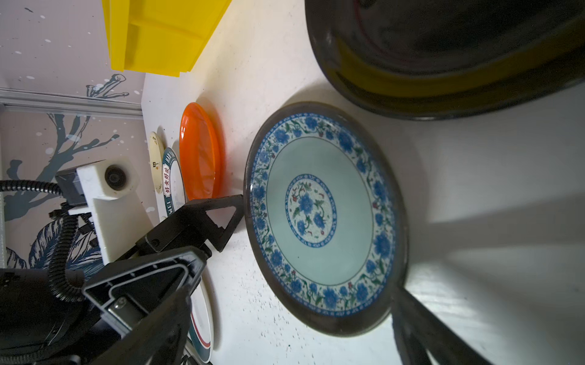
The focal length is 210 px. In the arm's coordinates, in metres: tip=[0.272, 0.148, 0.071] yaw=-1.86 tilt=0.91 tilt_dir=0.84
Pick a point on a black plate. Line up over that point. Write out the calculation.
Black plate: pixel (350, 325)
Where the gripper would land: (359, 258)
Gap right in the image ≈ 0.002 m
Gap up in the image ≈ -0.038 m
Image right, in the arm's axes = (cos(yaw), sin(yaw)) = (cos(-1.86), sin(-1.86)) = (-0.285, -0.958)
Image up, in the arm's axes = (-sin(yaw), cos(yaw)) = (0.958, -0.285)
Move = gap right * image right + gap up * image up = 0.002 * (-0.285, -0.958) + (-0.038) * (0.958, -0.285) = (-0.037, 0.009) m
Goal = tip + move = (0.272, 0.148) + (-0.037, 0.009) = (0.235, 0.157) m
Length of the move = sqrt((-0.037)^2 + 0.009^2) = 0.038 m
Lined up before moving (within 0.02 m)? 0.038 >= 0.02, so no
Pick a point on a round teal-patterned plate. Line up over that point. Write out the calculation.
Round teal-patterned plate: pixel (326, 214)
Where the gripper would land: (359, 258)
Gap right in the image ≈ -0.027 m
Gap up in the image ≈ 0.020 m
Image right, in the arm's axes = (cos(yaw), sin(yaw)) = (cos(-1.86), sin(-1.86)) = (-0.285, -0.958)
Image up, in the arm's axes = (-sin(yaw), cos(yaw)) = (0.958, -0.285)
Move = gap right * image right + gap up * image up = -0.027 * (-0.285, -0.958) + 0.020 * (0.958, -0.285) = (0.027, 0.020) m
Goal = tip + move = (0.272, 0.148) + (0.027, 0.020) = (0.299, 0.168) m
Length of the move = sqrt(0.027^2 + 0.020^2) = 0.034 m
Lined up before moving (within 0.02 m)? 0.034 >= 0.02, so no
